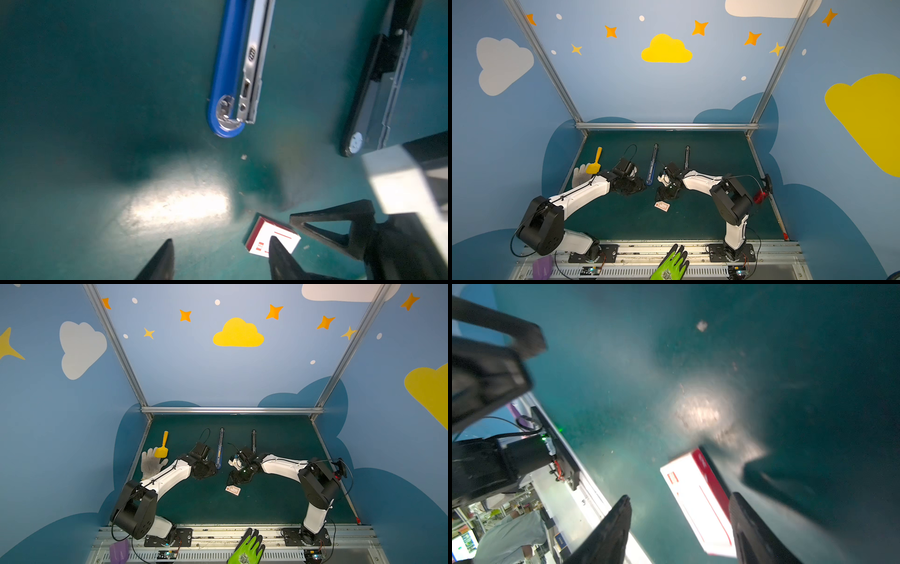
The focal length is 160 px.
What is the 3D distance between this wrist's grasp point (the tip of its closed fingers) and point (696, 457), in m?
0.03

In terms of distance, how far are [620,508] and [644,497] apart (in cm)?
11.3

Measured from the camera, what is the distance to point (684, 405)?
117 millimetres

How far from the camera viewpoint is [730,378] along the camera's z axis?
0.304ft

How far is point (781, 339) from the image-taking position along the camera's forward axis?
0.07 m

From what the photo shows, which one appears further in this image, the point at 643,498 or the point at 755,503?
the point at 643,498

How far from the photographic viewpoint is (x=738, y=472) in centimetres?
10.4

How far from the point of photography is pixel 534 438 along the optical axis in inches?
11.99

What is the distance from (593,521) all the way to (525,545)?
2591 millimetres

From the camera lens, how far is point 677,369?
112mm

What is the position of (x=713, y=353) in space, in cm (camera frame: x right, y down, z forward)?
(2.1, -3.3, 9.5)

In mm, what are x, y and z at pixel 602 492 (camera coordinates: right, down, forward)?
(-120, 121, 253)

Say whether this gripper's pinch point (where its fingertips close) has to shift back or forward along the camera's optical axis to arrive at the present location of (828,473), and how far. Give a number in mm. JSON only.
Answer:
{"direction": "back", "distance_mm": 18}

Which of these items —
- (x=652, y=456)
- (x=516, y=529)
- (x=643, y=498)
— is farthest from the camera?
(x=516, y=529)

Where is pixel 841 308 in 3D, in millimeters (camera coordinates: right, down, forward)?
(64, -38, 61)

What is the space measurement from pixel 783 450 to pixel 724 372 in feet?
0.17

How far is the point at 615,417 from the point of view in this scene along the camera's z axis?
17.6 centimetres

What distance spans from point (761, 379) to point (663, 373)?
0.222 ft

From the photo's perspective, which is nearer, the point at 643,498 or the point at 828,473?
the point at 828,473

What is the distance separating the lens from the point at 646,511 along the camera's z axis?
18.7 centimetres

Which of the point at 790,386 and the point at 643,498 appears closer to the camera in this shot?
the point at 790,386

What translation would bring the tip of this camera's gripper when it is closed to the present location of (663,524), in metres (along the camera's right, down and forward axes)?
(-0.014, 0.064, 0.078)

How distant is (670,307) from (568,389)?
20.7 cm

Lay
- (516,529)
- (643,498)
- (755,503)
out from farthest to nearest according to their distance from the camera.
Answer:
1. (516,529)
2. (643,498)
3. (755,503)

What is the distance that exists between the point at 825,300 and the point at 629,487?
223 millimetres

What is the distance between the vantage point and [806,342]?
70mm

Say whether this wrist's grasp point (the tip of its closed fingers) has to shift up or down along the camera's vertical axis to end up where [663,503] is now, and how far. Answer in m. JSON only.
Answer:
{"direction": "down", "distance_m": 0.038}
